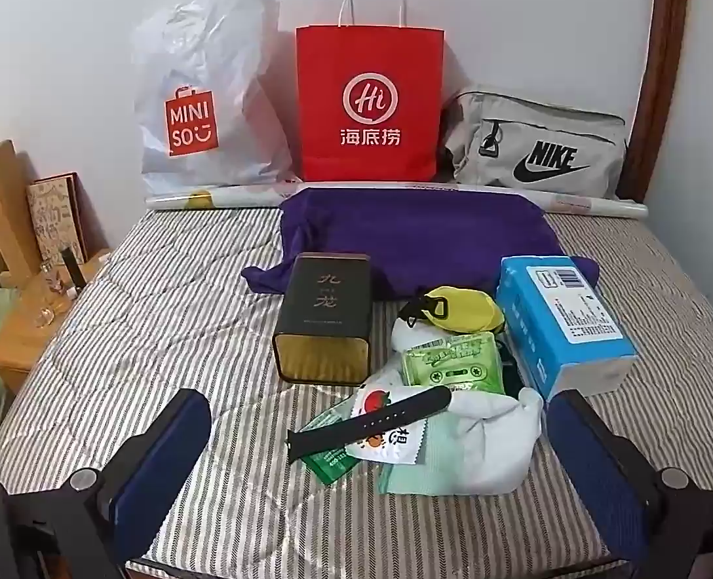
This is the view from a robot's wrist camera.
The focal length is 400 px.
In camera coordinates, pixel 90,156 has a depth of 28 in.
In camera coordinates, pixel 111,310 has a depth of 17 in.
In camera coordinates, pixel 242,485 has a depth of 11 in.
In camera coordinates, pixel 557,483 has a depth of 11 in.
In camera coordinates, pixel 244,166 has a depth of 23 in.
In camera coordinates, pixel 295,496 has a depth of 11 in.
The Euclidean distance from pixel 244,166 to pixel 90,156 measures 17 in.
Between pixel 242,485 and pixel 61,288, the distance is 28 in.
